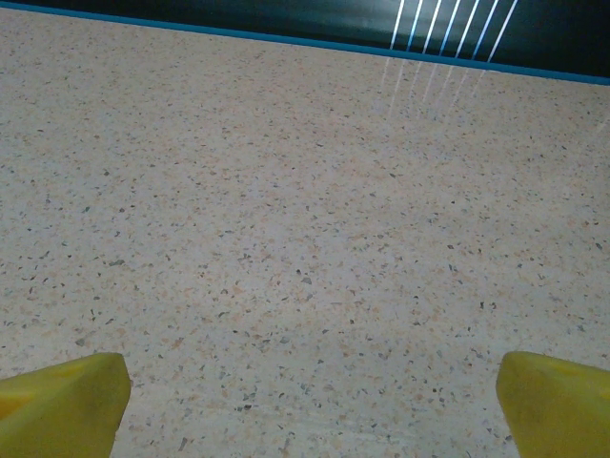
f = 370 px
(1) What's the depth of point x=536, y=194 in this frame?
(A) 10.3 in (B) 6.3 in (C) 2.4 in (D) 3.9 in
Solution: A
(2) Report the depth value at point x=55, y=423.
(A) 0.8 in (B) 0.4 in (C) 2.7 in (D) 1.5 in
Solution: C
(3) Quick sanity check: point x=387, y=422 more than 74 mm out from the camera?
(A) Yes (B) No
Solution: A
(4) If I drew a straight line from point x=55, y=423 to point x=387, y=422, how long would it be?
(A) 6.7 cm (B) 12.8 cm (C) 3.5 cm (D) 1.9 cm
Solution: B
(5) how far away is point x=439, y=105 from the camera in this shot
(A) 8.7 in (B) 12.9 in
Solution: B
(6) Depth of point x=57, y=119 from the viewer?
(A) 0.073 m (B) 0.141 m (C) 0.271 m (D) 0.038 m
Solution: C
